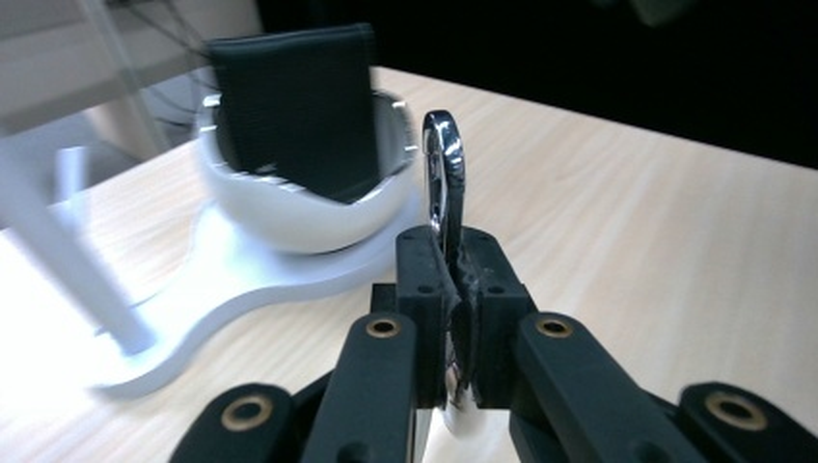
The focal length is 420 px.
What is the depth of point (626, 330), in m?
0.24
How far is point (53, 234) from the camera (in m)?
0.17
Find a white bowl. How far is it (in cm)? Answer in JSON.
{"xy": [301, 222], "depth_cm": 23.5}
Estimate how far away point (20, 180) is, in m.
0.16
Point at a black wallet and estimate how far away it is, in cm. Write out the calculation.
Location: (296, 114)
Opposite edges: (218, 128), (373, 110)
Size in pixels = sqrt((373 - 218)^2 + (128 - 110)^2) = 156 px
True size ≈ 9.8 cm
Distance = focal length * true size / size in pixels = 420 * 9.8 / 156 = 26.4 cm
